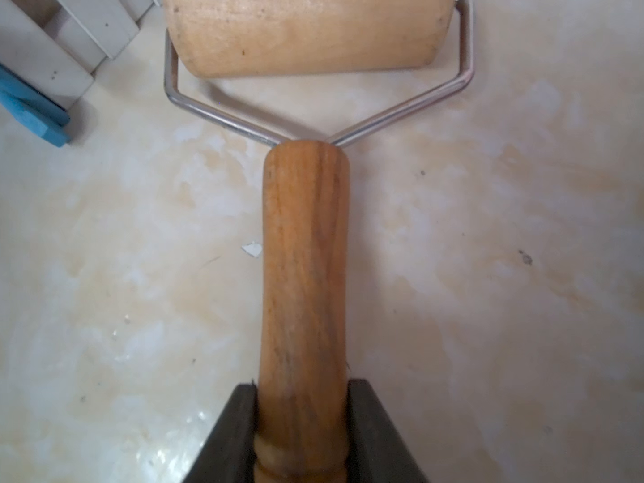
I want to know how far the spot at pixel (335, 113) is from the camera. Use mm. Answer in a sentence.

Relative to the camera, the spot at pixel (335, 113) sits at a depth of 126 millimetres.

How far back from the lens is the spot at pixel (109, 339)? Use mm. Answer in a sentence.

The spot at pixel (109, 339) has a depth from the camera of 112 millimetres.

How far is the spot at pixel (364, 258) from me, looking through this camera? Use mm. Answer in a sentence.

The spot at pixel (364, 258) appears at a camera distance of 116 millimetres.

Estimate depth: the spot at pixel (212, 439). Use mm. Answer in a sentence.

In this image, the depth of the spot at pixel (212, 439) is roughly 72 millimetres.

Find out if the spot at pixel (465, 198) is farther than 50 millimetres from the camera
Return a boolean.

True

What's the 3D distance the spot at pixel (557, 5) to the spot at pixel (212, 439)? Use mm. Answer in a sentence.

Measured in 3D, the distance from the spot at pixel (557, 5) to the spot at pixel (212, 439) is 196 millimetres.

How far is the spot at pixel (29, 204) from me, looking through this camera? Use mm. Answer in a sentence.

Along the camera's viewing axis, the spot at pixel (29, 204) is 122 millimetres out.

